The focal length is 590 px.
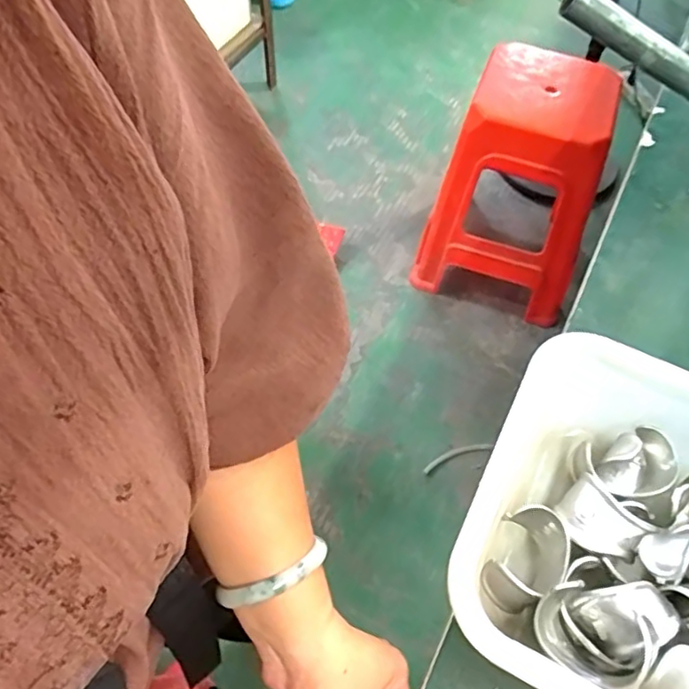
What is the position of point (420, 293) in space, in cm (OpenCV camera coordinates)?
(20.0, -12.4, 153.2)

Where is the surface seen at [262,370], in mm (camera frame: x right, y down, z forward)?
(-39, 14, 290)

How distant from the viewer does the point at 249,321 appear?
29.3 centimetres

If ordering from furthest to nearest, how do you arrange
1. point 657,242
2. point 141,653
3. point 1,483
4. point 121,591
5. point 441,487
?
point 441,487, point 657,242, point 141,653, point 121,591, point 1,483

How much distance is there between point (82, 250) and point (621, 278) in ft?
1.810

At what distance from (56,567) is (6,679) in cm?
3.2

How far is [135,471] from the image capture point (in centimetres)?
18.3

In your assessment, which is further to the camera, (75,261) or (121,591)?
(121,591)

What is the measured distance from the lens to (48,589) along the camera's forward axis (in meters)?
0.161

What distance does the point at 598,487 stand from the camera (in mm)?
402

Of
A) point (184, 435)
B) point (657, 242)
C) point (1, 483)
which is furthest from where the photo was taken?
point (657, 242)

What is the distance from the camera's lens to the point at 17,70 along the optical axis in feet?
0.466

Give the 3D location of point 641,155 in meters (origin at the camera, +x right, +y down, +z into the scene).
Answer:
(0.356, -0.222, 0.707)

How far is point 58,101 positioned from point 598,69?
1359 millimetres

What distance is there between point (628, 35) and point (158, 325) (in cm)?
33.3

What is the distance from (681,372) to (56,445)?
0.417 metres

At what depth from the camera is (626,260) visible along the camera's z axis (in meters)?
0.605

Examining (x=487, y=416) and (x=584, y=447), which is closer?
(x=584, y=447)

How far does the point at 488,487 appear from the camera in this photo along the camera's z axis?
37.4 centimetres

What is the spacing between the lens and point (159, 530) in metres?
0.196

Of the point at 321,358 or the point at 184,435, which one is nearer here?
the point at 184,435

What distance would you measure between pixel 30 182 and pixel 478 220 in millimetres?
1692

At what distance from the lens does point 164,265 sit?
0.174m
